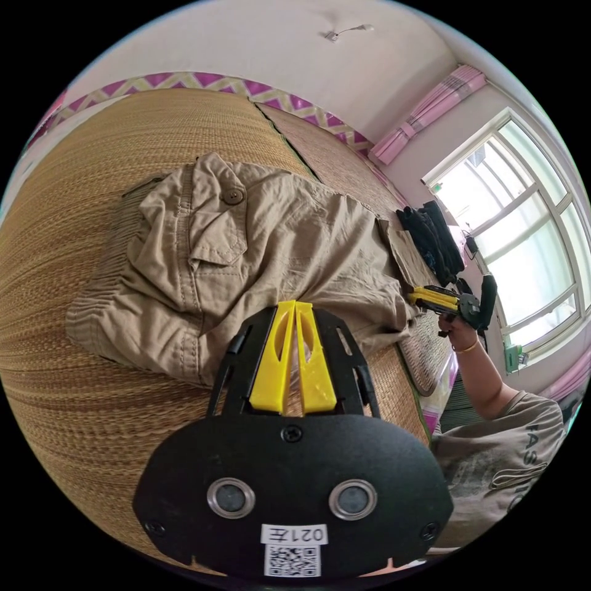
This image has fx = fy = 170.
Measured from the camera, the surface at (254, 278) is 9.8 in away.
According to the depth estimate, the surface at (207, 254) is 8.6 in from the camera.
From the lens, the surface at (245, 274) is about 9.5 in away.
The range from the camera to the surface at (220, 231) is 9.5 in.
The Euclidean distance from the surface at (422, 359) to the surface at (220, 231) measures 26.4 in.
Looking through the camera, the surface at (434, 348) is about 22.6 in away.
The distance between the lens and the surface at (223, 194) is 10.7 in.
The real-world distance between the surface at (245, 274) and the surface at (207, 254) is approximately 2.5 in.
